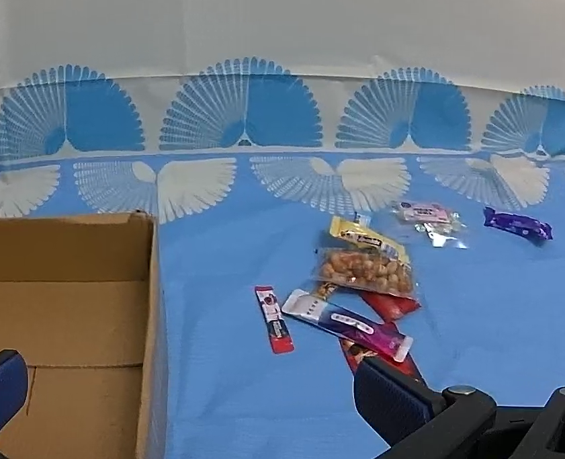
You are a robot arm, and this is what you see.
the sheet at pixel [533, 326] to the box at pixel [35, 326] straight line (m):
0.629
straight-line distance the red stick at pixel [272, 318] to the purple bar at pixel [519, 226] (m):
0.430
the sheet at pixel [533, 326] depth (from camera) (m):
0.605
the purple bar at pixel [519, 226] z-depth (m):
0.740
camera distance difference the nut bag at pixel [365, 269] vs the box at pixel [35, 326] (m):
0.116
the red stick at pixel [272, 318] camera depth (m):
0.603
